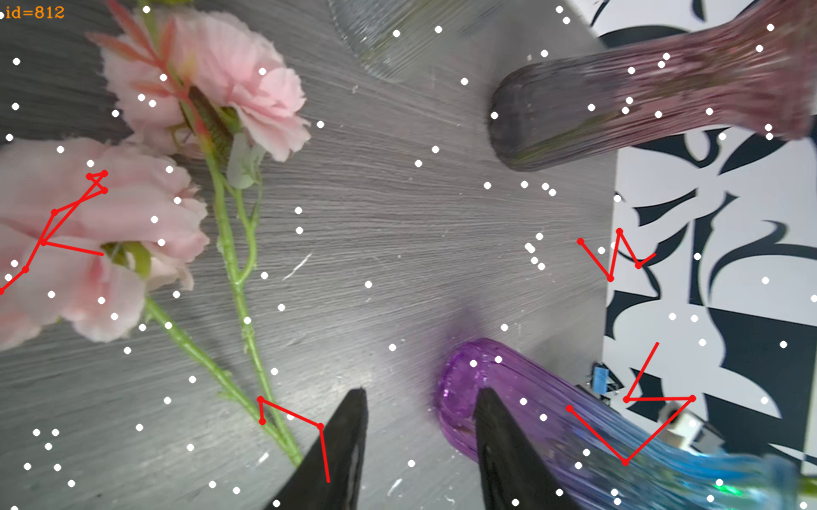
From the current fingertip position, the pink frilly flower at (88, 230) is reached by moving 111 mm to the left, 48 mm up and 28 mm forward.
